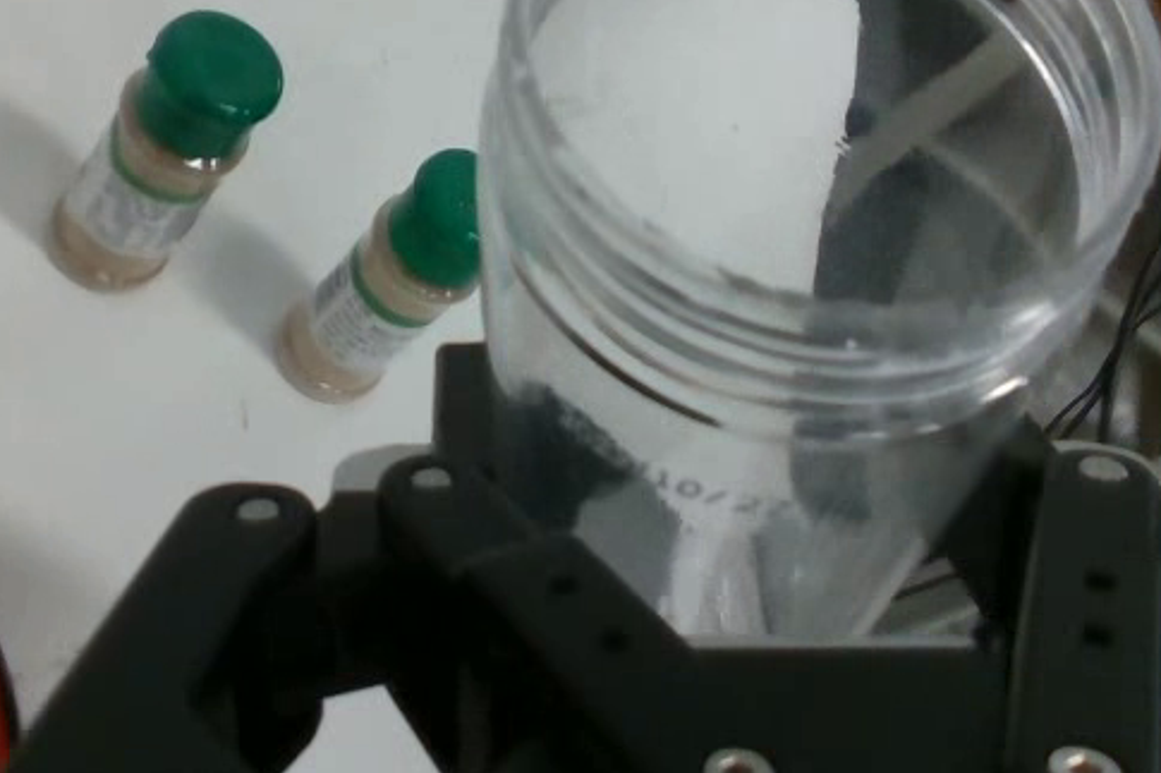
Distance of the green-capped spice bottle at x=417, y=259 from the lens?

~0.413 meters.

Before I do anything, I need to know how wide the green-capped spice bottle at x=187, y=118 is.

~0.033 meters.

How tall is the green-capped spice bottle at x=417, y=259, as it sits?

~0.102 meters.

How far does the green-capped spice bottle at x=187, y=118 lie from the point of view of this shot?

~0.384 meters.

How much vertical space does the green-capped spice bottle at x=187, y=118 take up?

~0.101 meters.

